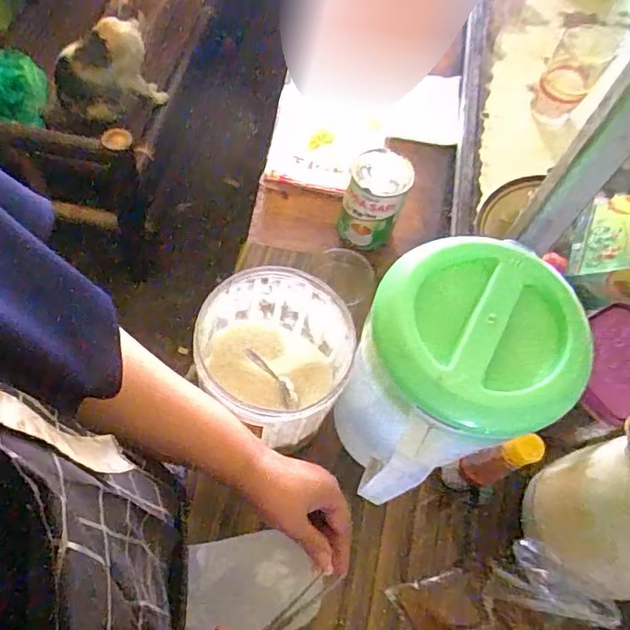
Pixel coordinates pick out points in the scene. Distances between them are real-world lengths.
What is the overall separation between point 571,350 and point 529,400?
0.05 metres

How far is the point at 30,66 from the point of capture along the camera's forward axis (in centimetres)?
139.7

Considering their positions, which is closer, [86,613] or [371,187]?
[86,613]

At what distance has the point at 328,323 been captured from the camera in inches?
22.24

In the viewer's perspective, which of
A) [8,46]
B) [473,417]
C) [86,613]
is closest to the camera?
[86,613]

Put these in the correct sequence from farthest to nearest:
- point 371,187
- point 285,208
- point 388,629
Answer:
1. point 285,208
2. point 371,187
3. point 388,629

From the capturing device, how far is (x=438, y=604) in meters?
0.54

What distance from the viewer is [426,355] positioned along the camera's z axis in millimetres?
388

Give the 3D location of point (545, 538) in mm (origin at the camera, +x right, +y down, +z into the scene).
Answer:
(210, 209, 528)

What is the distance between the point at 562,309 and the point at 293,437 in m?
0.25

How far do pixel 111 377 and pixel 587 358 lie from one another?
315 mm

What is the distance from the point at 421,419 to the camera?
0.39m

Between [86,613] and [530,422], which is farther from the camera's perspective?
[530,422]

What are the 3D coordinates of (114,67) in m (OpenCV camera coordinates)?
(-0.483, -0.584, 1.335)

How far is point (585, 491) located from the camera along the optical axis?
48.7 centimetres

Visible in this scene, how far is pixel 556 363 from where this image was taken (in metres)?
0.39

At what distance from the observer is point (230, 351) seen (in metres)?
0.58

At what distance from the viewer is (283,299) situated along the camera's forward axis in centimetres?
56.5

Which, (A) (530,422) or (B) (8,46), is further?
(B) (8,46)

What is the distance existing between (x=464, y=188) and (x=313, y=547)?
1.636 feet

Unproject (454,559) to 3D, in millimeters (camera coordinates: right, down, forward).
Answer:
(137, 246, 557)

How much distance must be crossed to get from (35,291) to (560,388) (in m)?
0.33

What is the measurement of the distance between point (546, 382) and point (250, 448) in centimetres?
21.5
